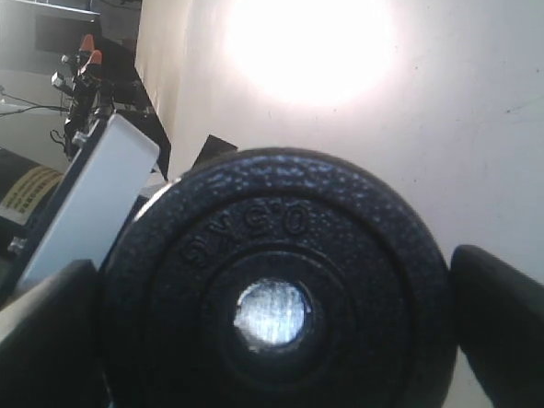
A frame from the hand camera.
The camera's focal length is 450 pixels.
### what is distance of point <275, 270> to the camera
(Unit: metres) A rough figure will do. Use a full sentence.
From the lens, point <275, 270> is about 0.11 metres away.

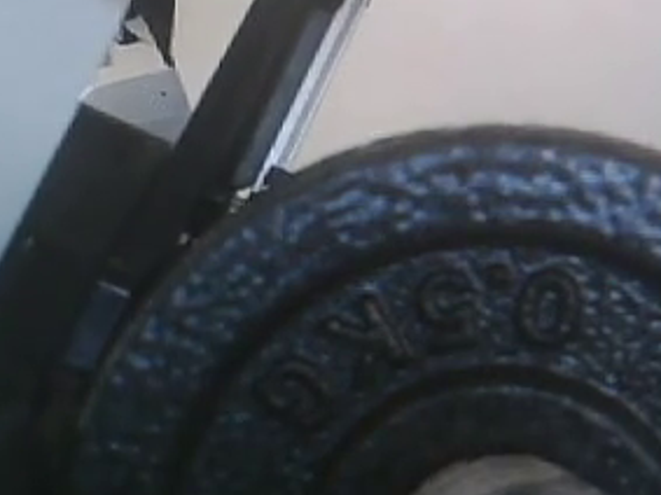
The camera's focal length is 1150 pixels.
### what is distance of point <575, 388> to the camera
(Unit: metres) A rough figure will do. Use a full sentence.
From the lens, point <575, 388> is about 0.11 metres away.

